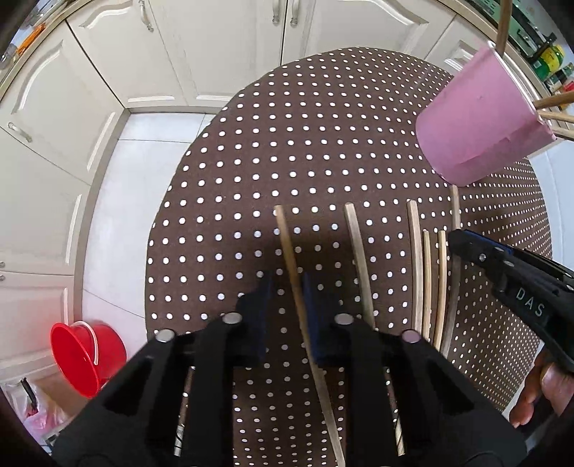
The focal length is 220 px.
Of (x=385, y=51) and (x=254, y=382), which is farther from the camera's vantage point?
(x=385, y=51)

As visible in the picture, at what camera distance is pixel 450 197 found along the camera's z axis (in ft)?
0.47

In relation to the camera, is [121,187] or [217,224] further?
[121,187]

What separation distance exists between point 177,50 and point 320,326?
2.597ft

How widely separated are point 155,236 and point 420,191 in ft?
0.59

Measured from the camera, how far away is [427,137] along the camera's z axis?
137 millimetres

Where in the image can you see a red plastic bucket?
(83,356)

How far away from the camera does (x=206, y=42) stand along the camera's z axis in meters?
0.46

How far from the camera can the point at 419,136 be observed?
145mm

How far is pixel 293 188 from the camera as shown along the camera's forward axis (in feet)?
0.43

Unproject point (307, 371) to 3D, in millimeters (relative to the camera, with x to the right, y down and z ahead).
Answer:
(11, 90, 111)

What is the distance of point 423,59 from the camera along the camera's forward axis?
1.283 ft

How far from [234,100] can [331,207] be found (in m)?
0.10

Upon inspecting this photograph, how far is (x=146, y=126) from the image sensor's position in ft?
2.70

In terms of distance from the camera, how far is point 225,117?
136mm

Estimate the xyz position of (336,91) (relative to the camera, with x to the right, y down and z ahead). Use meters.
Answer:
(0.037, -0.103, 0.150)

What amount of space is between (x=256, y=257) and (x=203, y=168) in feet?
0.21

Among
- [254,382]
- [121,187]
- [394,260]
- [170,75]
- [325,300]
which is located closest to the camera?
[325,300]
